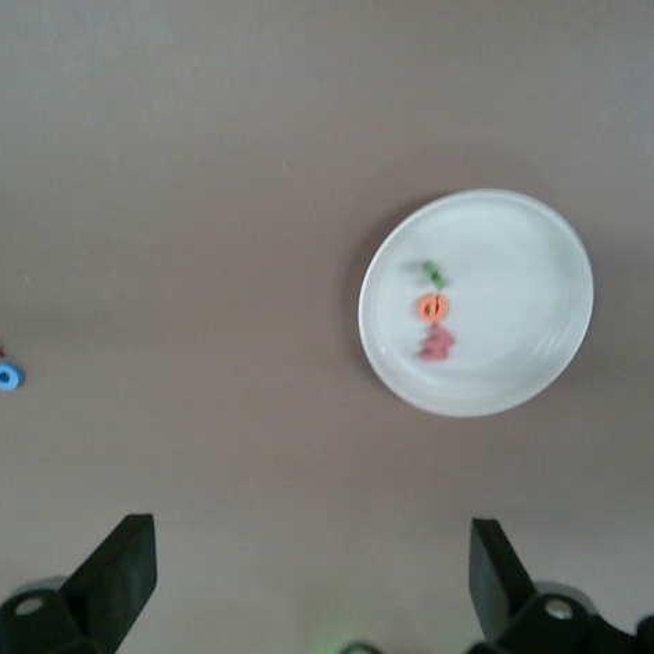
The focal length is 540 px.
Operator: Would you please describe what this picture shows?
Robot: A white plate holding small green, orange and pink pieces sits on a plain greyish-brown surface, with a small blue ring-like item at the left edge and two dark gripper fingers at the bottom.
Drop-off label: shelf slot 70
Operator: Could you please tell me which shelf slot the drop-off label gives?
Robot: Slot 70
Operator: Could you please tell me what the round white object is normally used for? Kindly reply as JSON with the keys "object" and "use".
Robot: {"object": "plate", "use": "holding or serving food"}
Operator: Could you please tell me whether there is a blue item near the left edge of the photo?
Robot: Yes, there is.
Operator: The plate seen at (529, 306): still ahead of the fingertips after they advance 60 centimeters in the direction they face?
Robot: Nope
